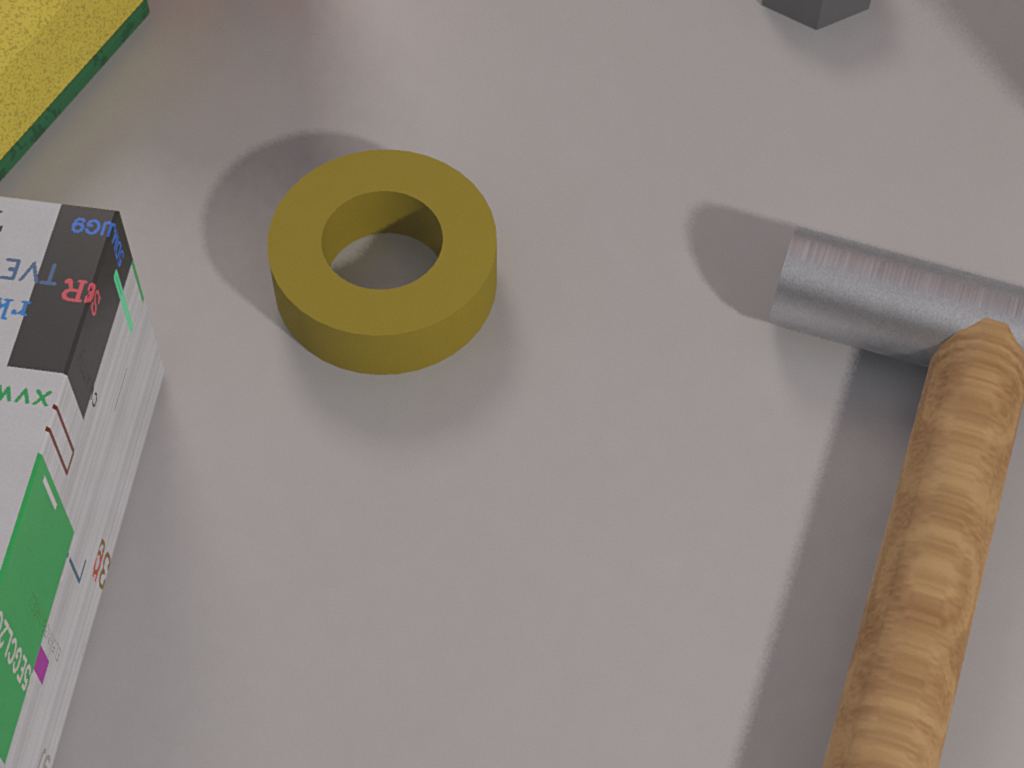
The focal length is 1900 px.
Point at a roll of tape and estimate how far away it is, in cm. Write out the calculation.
Pixel: (393, 315)
Endpoints: (269, 262), (496, 262)
Apparent span = 496 − 269 = 227 px
Actual span ≈ 5.9 cm
Depth = focal length × actual span ÷ apparent span = 1900 × 5.9 ÷ 227 = 49.4 cm
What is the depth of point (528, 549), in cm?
47.2
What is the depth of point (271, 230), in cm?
49.9
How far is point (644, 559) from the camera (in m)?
0.470
